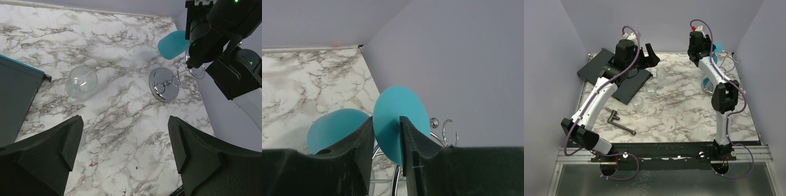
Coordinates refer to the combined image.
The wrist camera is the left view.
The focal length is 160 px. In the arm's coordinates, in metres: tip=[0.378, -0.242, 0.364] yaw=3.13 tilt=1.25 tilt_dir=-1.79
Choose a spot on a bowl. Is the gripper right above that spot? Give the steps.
Bowl: at (172, 44)
Spot straight below the gripper: (64, 141)
Gap right in the image ≈ 0.261 m
Gap up in the image ≈ 0.298 m
Image right, in the arm's axes = (cos(yaw), sin(yaw)) = (cos(3.13), sin(3.13)) = (-1.000, 0.012)
Image up, in the arm's axes = (-sin(yaw), cos(yaw)) = (-0.012, -1.000)
Move = gap right * image right + gap up * image up = 0.261 * (-1.000, 0.012) + 0.298 * (-0.012, -1.000) = (-0.265, -0.295) m
Goal = tip + move = (0.378, -0.242) + (-0.265, -0.295) = (0.113, -0.537) m
Distance to move = sqrt((-0.265)^2 + (-0.295)^2) = 0.397 m
Lined up (within 0.02 m)? 0.397 >= 0.02, so no
